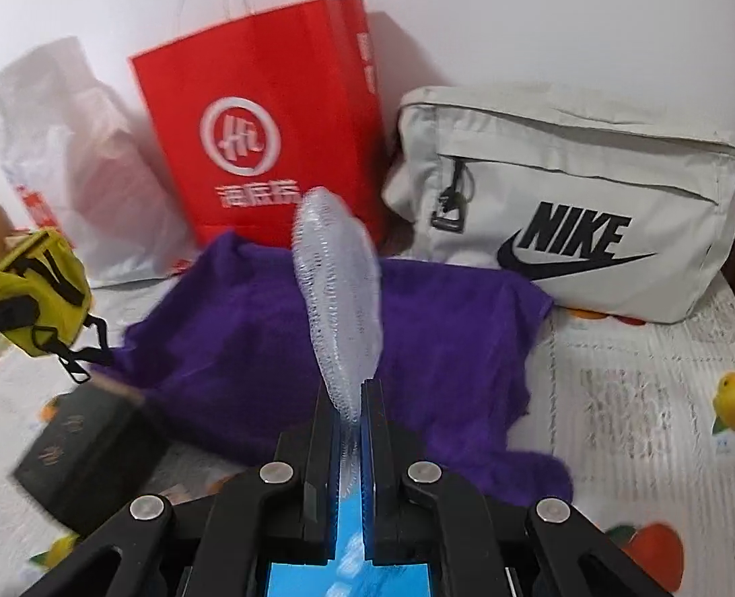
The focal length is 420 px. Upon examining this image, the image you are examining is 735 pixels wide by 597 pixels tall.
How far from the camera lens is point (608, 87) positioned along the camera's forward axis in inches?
14.47

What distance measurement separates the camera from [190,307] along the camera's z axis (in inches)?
16.23

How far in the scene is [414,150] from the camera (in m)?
0.360

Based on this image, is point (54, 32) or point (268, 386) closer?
point (268, 386)

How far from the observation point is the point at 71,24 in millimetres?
409

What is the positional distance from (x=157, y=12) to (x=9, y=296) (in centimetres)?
43.7

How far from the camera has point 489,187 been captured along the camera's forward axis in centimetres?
32.7

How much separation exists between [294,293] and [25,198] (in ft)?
1.208

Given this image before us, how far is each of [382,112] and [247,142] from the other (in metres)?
0.159

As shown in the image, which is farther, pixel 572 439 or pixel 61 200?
pixel 61 200

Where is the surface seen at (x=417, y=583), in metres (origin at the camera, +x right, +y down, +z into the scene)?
(0.024, 0.130, 0.156)

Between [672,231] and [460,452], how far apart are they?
0.252 meters

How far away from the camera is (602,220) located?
29.5 cm

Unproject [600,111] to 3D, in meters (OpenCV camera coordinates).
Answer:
(0.205, -0.160, 0.294)

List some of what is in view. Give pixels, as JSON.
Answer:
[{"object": "clear bubble bag", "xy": [338, 291]}]

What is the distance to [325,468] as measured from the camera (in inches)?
3.02

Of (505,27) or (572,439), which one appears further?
(505,27)

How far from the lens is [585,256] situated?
31.0cm
